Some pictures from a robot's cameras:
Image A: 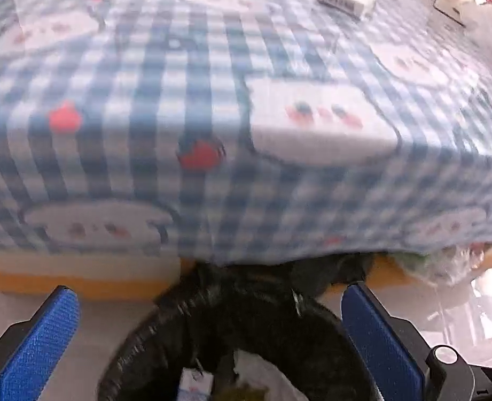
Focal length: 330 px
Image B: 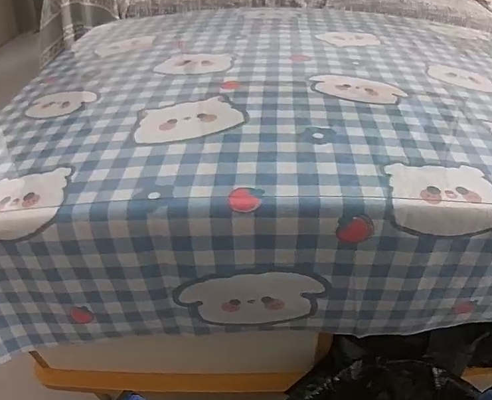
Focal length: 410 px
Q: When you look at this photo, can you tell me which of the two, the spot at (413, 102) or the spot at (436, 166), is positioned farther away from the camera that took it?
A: The spot at (413, 102) is more distant.
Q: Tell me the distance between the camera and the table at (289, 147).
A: 13.0 in, roughly.
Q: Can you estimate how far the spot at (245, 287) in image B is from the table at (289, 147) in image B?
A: Somewhere around 4.6 in.
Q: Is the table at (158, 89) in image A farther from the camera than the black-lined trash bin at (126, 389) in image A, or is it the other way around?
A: The black-lined trash bin.
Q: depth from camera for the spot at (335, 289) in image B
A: It's 12.6 in away.
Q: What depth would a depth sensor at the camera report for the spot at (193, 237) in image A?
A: 10.0 in.
